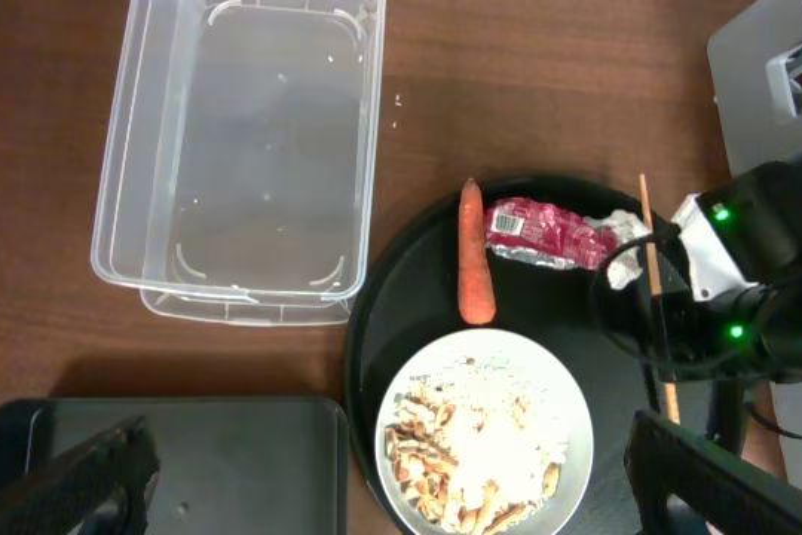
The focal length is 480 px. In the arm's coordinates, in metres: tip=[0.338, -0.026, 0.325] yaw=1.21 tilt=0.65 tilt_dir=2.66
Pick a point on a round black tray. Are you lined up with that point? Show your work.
Round black tray: pixel (406, 314)
Going straight down, the gripper lands at: (362, 379)
Gap right in the picture ≈ 0.039 m
Gap up in the picture ≈ 0.058 m
Picture right, in the arm's axes = (cos(yaw), sin(yaw)) = (cos(1.21), sin(1.21)) = (0.353, 0.936)
Picture up, in the arm's axes = (-sin(yaw), cos(yaw)) = (-0.936, 0.353)
Move = gap right × picture right + gap up × picture up = 0.039 × (0.353, 0.936) + 0.058 × (-0.936, 0.353) = (-0.041, 0.057) m
Goal = tip + move = (0.338, -0.026) + (-0.041, 0.057) = (0.297, 0.031) m
Distance to move = √((-0.041)² + 0.057²) = 0.070 m
Lined up (within 0.02 m)? 0.070 ≥ 0.02, so no
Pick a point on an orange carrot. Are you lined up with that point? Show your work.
Orange carrot: pixel (476, 292)
Going straight down, the gripper lands at: (362, 379)
Gap right in the picture ≈ 0.096 m
Gap up in the picture ≈ 0.076 m
Picture right, in the arm's axes = (cos(yaw), sin(yaw)) = (cos(1.21), sin(1.21)) = (0.353, 0.936)
Picture up, in the arm's axes = (-sin(yaw), cos(yaw)) = (-0.936, 0.353)
Move = gap right × picture right + gap up × picture up = 0.096 × (0.353, 0.936) + 0.076 × (-0.936, 0.353) = (-0.037, 0.117) m
Goal = tip + move = (0.338, -0.026) + (-0.037, 0.117) = (0.301, 0.091) m
Distance to move = √((-0.037)² + 0.117²) = 0.123 m
Lined up (within 0.02 m)? 0.123 ≥ 0.02, so no
